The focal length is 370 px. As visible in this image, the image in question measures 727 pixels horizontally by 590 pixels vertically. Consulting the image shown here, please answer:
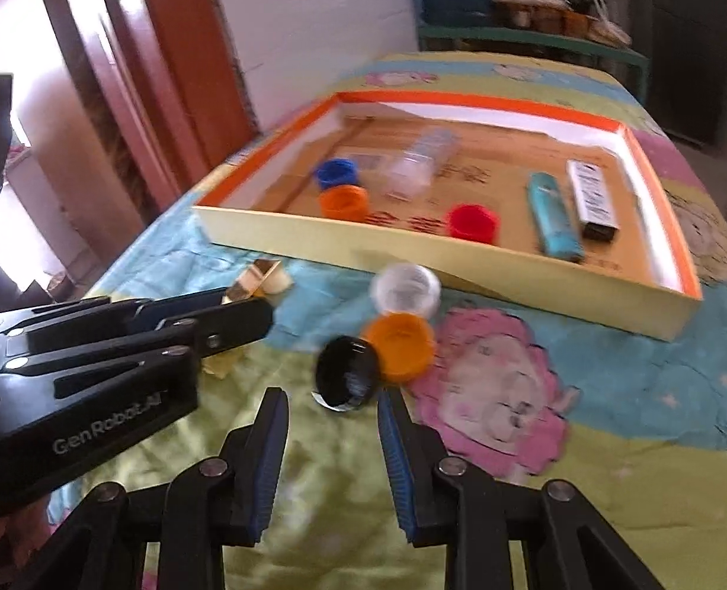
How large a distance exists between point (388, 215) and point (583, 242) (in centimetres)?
12.6

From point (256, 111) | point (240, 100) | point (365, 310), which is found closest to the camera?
point (365, 310)

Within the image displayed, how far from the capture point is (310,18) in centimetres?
43.8

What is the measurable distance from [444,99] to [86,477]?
16.02 inches

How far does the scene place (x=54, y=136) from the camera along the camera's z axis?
16.01 inches

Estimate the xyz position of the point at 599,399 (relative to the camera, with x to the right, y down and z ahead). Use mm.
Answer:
(104, 44, 130)

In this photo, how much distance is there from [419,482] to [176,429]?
12.7cm

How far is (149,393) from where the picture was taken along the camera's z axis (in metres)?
0.08

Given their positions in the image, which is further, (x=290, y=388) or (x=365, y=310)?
(x=365, y=310)

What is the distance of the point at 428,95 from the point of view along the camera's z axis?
1.044 feet

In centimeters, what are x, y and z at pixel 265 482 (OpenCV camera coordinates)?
(-2.3, 4.5, 7.7)

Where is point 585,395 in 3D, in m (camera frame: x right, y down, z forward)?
(0.097, 0.042, 0.133)

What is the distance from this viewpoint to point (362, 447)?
0.442ft

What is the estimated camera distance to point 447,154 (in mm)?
252

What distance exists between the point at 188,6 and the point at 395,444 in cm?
41.0

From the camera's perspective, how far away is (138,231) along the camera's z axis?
1.691ft

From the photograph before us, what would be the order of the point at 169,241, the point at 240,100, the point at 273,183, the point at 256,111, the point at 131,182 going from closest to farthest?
the point at 169,241, the point at 273,183, the point at 240,100, the point at 256,111, the point at 131,182

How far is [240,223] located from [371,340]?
114 millimetres

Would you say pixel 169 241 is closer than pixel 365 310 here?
No

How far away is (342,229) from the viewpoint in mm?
182

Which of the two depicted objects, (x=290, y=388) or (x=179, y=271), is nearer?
(x=290, y=388)

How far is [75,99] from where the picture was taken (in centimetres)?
32.8

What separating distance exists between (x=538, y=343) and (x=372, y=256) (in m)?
0.09
